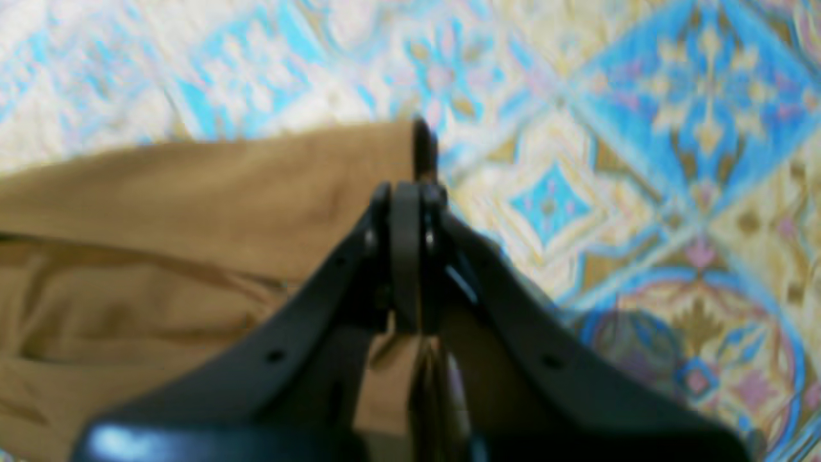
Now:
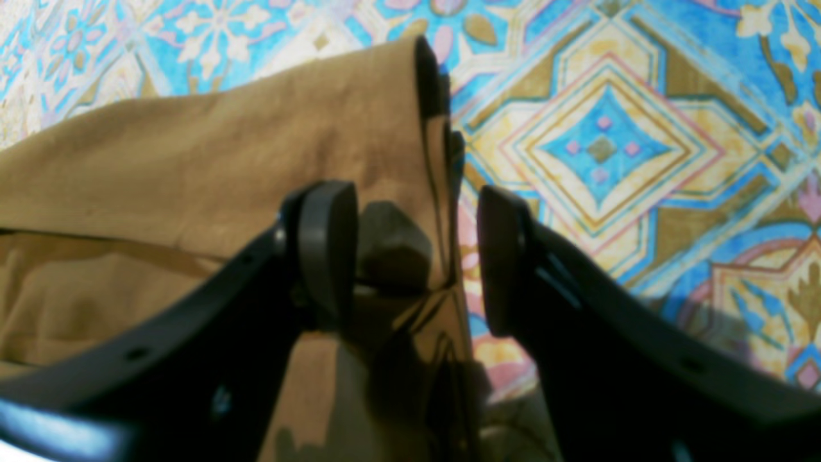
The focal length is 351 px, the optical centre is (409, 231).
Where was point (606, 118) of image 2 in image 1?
[552, 182]
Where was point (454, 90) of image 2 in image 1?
[441, 150]
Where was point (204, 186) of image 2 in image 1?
[240, 217]
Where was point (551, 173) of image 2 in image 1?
[511, 220]
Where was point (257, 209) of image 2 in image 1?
[281, 237]
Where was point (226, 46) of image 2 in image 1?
[251, 95]
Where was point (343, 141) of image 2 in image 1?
[359, 190]
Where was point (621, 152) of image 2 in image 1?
[562, 209]
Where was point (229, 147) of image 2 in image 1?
[264, 187]
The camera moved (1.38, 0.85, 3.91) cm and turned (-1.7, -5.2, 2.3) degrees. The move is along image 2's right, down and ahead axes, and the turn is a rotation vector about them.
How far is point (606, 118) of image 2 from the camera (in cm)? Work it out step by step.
Same point in image 1: (552, 182)
Lens distortion: small
Corrected for the turn = (552, 182) rotated by (1.7, 5.2, -2.3) degrees = (589, 162)
Disparity in y = 162 - 118 = 44 px
Pixels from centre = 162 - 231 = -69 px
Depth = (focal length * move down - pixels from centre * move ahead) / disparity = (351 * 0.85 - (-69) * 3.91) / 44 = (298.35 - (-269.79)) / 44 = 568.14 / 44 = 12.9 cm
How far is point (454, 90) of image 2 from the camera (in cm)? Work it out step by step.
Same point in image 1: (441, 150)
Lens distortion: small
Corrected for the turn = (441, 150) rotated by (1.7, 5.2, -2.3) degrees = (470, 136)
Disparity in y = 136 - 90 = 46 px
Pixels from centre = 136 - 231 = -95 px
Depth = (focal length * move down - pixels from centre * move ahead) / disparity = (351 * 0.85 - (-95) * 3.91) / 46 = (298.35 - (-371.45)) / 46 = 669.8 / 46 = 14.6 cm
